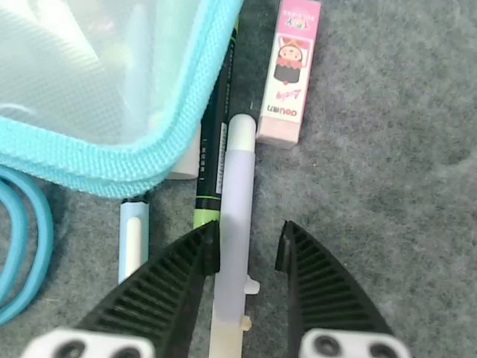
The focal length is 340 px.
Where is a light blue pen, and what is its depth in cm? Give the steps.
Pixel: (132, 242)
Edge pixels: (119, 240), (148, 241)
Size in the image = √((148 - 119)² + (241 - 240)²) = 29 px
Physical size ≈ 1.1 cm
Depth = focal length · physical size / size in the image = 340 · 1.1 / 29 = 12.9 cm
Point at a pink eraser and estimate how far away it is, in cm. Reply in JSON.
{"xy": [290, 71], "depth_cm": 13.0}
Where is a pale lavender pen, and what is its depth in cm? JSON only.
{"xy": [238, 187], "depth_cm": 12.7}
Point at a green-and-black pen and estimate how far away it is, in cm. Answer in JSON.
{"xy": [212, 159], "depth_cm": 12.9}
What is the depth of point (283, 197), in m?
0.14
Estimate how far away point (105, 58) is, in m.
0.14
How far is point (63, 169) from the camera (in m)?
0.10
